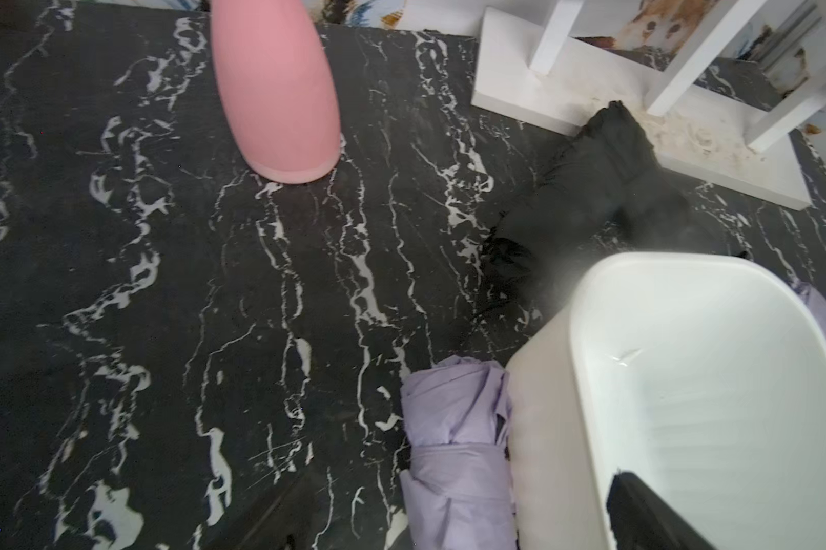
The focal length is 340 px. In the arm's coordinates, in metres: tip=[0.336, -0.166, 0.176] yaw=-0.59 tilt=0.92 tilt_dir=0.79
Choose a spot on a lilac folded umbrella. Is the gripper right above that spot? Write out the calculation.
Lilac folded umbrella: at (461, 476)
Spot straight below the gripper: (414, 476)
Offset right in the picture: about 0.026 m
Offset up in the picture: about 0.001 m
Picture right, in the arm's axes = (cos(yaw), sin(yaw)) = (cos(-0.59), sin(-0.59)) = (0.831, -0.556)
Picture up, in the arm's axes = (-sin(yaw), cos(yaw)) = (0.556, 0.831)
Move = offset right * picture right + offset up * picture up = 0.026 * (0.831, -0.556) + 0.001 * (0.556, 0.831) = (0.022, -0.014) m
Target = tip + move = (0.336, -0.166) + (0.022, -0.014) = (0.358, -0.180) m
Distance to move = sqrt(0.022^2 + (-0.014)^2) = 0.026 m
Lined up (within 0.02 m)? 0.026 >= 0.02, so no
